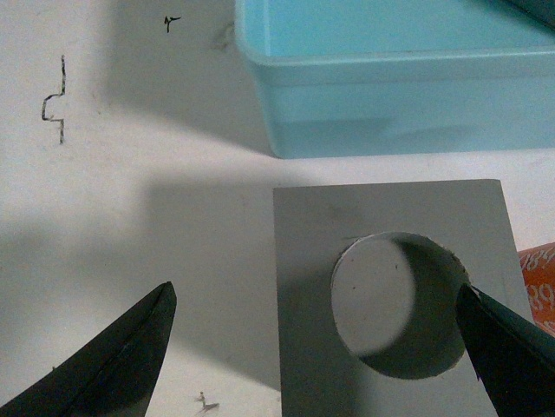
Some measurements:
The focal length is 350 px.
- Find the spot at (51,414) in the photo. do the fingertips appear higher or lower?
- Higher.
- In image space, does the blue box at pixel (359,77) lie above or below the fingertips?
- Above.
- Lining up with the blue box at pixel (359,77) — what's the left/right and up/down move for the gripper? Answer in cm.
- Right by 2.3 cm, up by 4.8 cm.
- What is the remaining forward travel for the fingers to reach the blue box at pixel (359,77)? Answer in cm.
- 6.5 cm.
